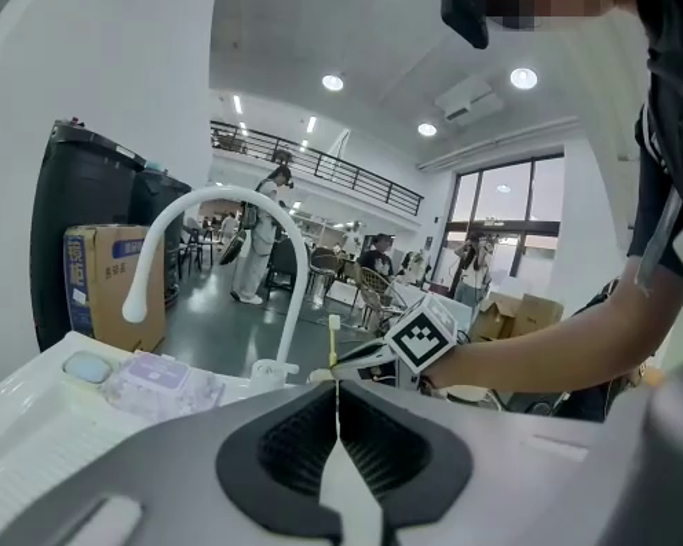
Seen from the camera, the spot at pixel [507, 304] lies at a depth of 288 cm.
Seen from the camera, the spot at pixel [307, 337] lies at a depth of 185 cm.
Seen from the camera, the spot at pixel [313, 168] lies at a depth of 585 cm.
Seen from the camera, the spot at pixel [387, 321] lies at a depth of 225 cm.
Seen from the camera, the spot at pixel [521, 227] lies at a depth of 396 cm.
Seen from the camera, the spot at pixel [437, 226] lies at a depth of 611 cm.
